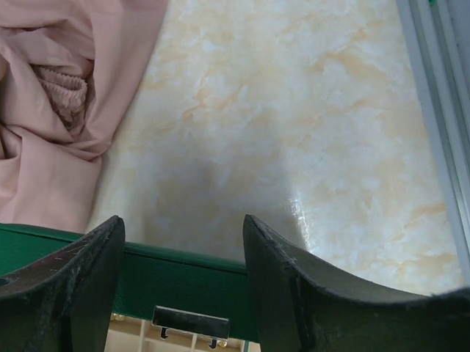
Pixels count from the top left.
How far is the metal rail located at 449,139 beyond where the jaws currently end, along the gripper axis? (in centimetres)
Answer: About 16 centimetres, forward only.
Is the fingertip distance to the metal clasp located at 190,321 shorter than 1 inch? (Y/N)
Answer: N.
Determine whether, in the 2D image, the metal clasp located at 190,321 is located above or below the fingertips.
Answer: The metal clasp located at 190,321 appears below the fingertips in the 2D image.
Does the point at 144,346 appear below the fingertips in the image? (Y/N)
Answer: Y.
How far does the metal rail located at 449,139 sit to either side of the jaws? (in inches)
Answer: 11 inches to the right, more or less.
